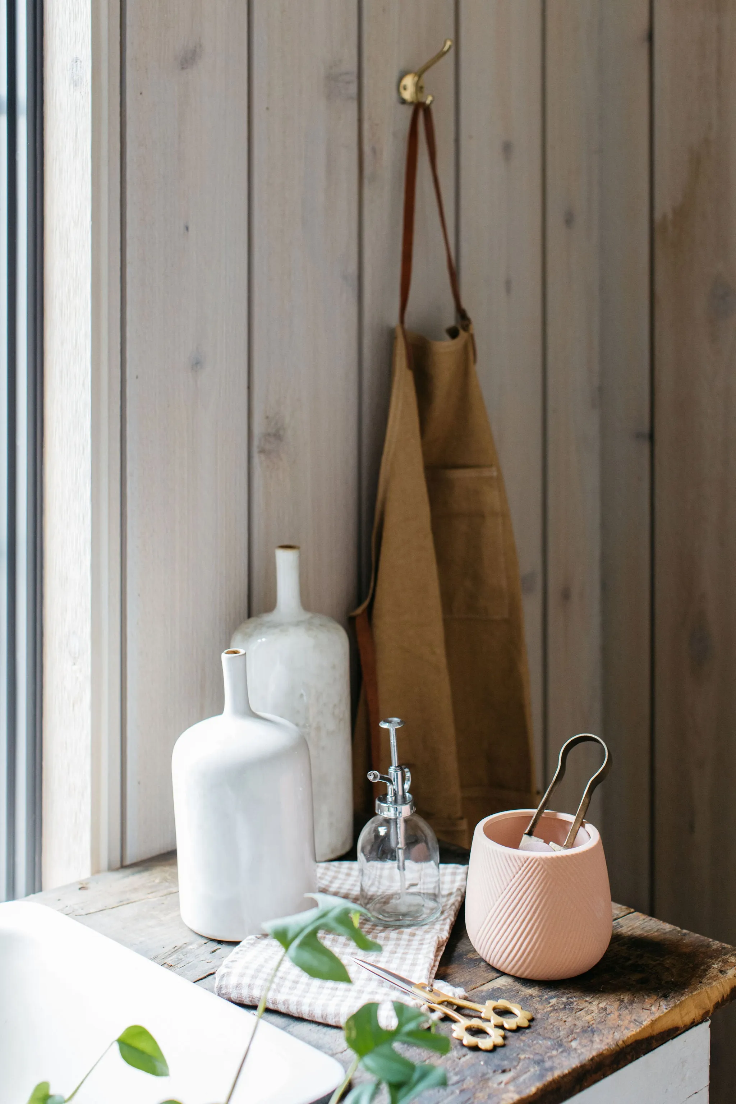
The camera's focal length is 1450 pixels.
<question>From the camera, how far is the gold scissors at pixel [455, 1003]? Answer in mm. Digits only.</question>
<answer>1198</answer>
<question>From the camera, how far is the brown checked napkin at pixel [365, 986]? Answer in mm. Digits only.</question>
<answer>1217</answer>
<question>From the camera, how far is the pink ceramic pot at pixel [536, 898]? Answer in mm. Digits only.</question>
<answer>1231</answer>
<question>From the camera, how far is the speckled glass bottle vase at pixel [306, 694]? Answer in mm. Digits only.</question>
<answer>1498</answer>
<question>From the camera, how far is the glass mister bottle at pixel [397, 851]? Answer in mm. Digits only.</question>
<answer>1367</answer>
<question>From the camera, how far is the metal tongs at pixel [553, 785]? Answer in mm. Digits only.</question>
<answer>1282</answer>
